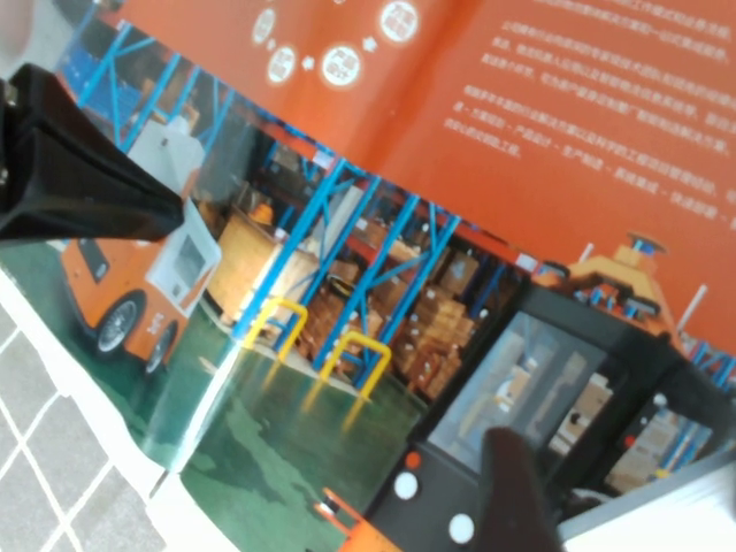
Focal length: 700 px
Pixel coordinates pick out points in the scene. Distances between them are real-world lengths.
dist the point at <212, 225> to the point at <85, 515>?
0.135 m
dist the point at <608, 481> to the point at <216, 362>?
0.144 m
dist the point at <616, 519> to the point at <414, 122>?
0.144 m
Measured from the camera, is the point at <616, 519> farther than the point at <216, 362>? (yes/no)
No
